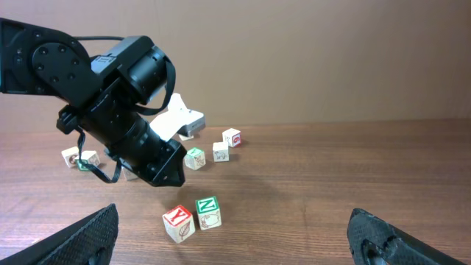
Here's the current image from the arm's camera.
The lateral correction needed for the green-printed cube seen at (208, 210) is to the left.
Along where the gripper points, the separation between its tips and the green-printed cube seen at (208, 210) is 18cm.
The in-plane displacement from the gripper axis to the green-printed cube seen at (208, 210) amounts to 3cm to the left and 16cm down.
